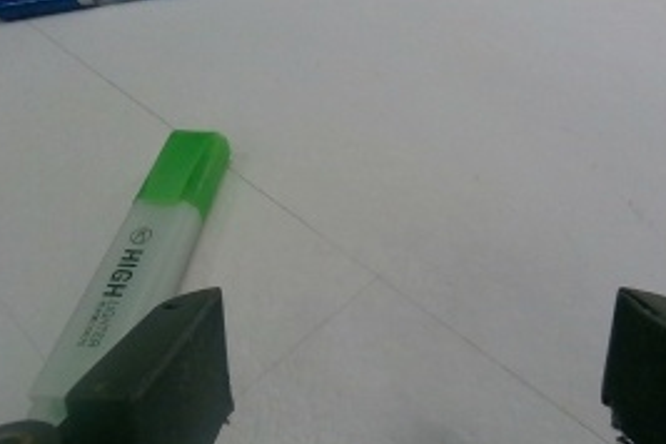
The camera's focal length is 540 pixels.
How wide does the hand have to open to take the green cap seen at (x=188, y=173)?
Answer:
Roughly 2.3 cm.
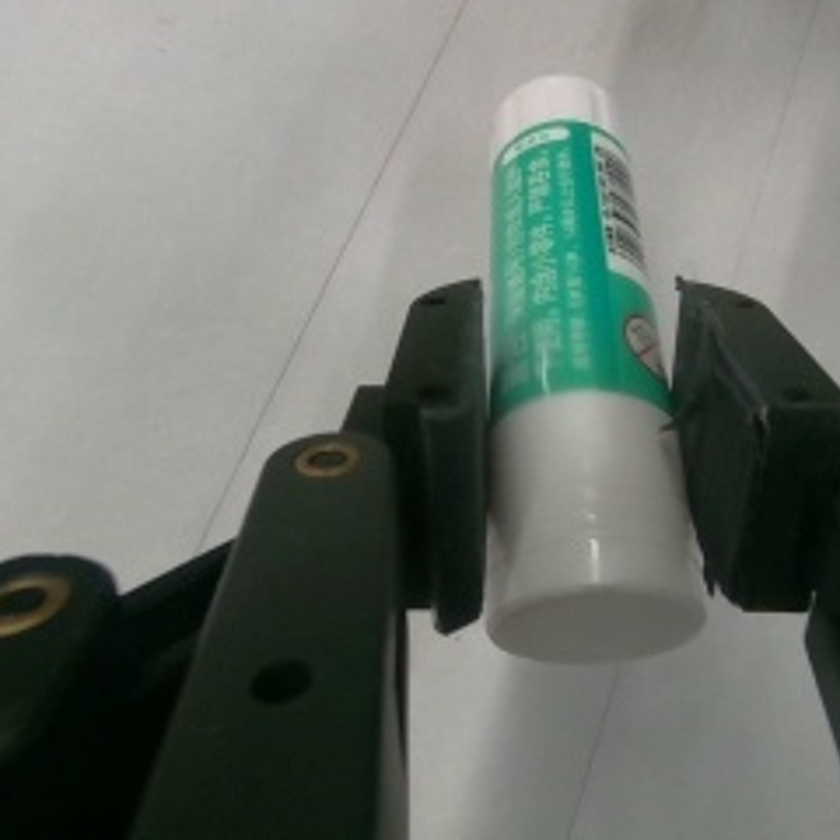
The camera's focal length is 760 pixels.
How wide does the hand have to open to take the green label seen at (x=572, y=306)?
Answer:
Roughly 1.9 cm.
